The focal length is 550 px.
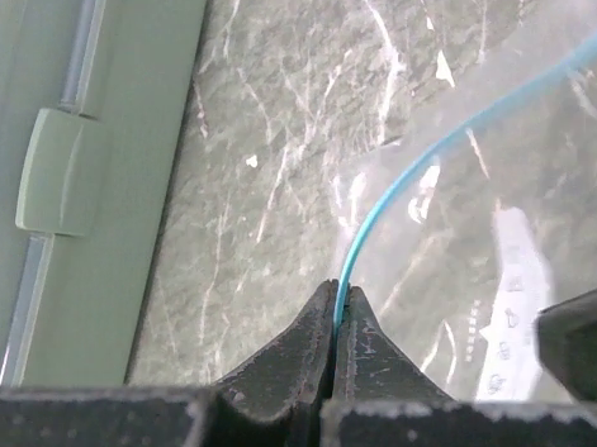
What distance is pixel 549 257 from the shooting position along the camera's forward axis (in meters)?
0.308

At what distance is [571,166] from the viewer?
12.08 inches

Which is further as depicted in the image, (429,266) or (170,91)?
(170,91)

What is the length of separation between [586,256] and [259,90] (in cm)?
29.7

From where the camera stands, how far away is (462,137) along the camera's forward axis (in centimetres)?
35.3

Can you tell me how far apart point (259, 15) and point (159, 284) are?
0.844 ft

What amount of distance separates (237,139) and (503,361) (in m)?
0.288

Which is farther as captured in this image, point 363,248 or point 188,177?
point 188,177

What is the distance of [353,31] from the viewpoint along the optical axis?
0.420 meters

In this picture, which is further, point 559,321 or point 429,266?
point 429,266

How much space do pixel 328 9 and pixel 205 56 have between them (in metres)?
0.138

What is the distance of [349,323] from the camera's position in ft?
0.365

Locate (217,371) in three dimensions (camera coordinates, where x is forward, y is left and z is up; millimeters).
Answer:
(462, 65, -123)

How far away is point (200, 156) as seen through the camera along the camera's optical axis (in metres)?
0.509

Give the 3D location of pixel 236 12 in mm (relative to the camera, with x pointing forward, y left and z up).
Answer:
(504, 54, 191)

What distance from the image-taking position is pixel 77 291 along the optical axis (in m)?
0.457

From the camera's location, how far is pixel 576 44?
1.029 ft
